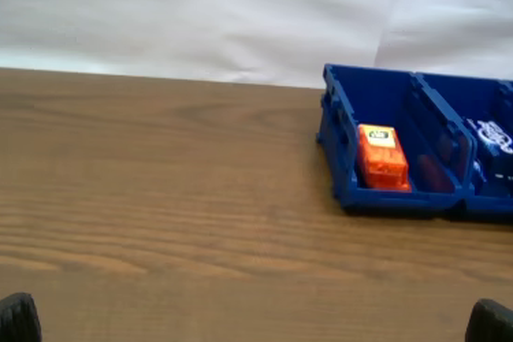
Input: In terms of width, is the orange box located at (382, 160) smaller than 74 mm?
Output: Yep.
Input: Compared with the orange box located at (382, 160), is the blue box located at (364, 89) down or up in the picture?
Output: Up.
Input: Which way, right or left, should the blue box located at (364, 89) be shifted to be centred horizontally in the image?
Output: Left.
